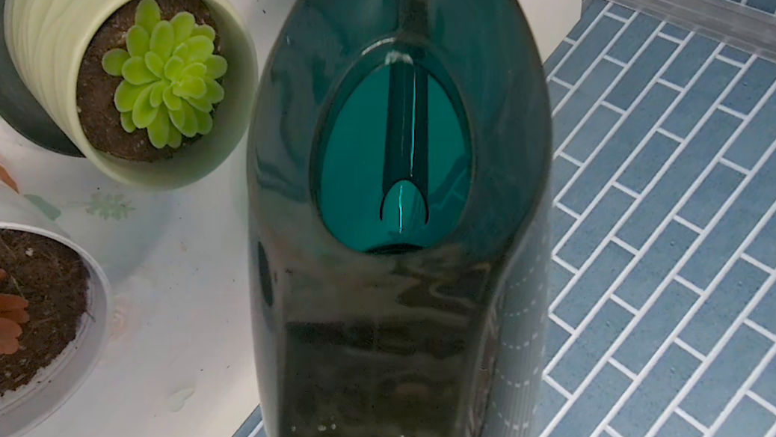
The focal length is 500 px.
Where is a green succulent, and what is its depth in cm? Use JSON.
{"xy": [167, 66], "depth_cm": 25.1}
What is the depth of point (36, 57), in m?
0.242
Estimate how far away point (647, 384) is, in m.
0.581
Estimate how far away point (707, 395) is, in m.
0.558
